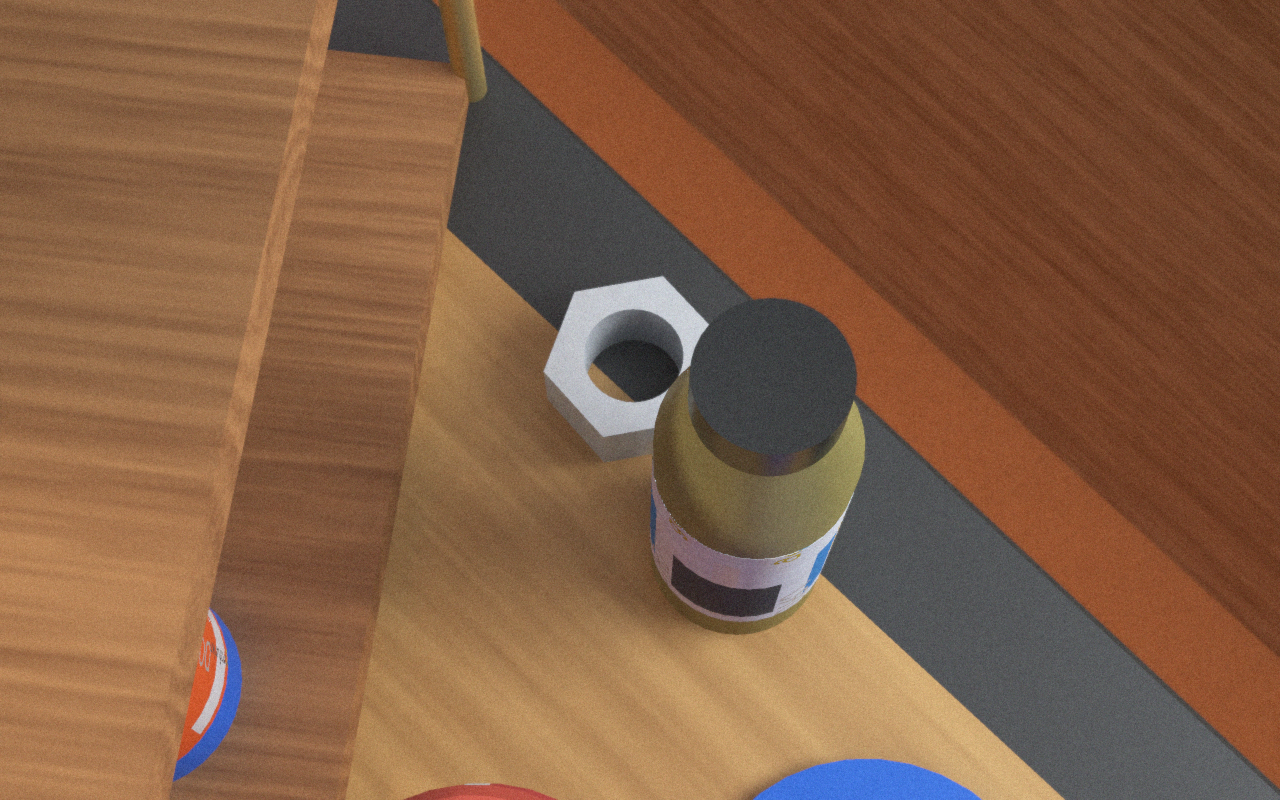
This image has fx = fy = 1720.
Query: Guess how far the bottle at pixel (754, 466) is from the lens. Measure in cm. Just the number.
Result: 31.0
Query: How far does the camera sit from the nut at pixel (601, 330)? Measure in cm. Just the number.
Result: 42.7
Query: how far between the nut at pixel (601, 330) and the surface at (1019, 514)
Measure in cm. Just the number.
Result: 88.8
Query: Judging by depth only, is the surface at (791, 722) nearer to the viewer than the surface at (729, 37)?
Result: yes
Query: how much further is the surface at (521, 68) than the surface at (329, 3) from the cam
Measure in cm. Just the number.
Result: 108.7
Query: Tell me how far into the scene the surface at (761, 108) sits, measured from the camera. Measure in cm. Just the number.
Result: 124.8
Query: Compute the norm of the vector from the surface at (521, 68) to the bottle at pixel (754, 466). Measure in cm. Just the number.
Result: 111.8
